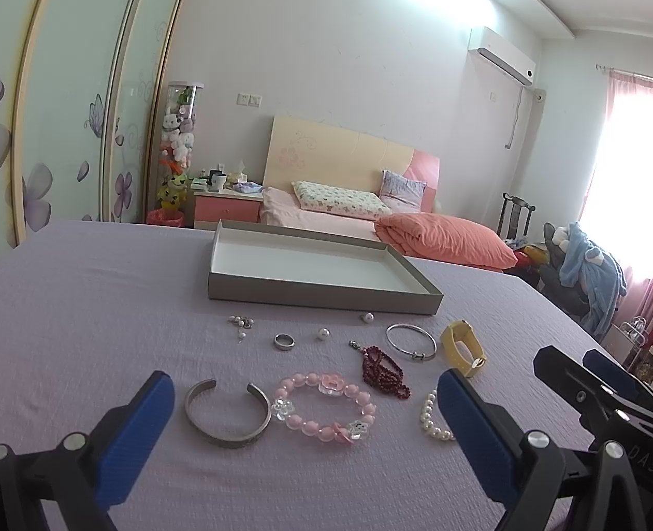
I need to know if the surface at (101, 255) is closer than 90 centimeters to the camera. yes
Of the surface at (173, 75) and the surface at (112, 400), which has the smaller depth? the surface at (112, 400)
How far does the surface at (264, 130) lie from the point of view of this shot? 219.5 centimeters
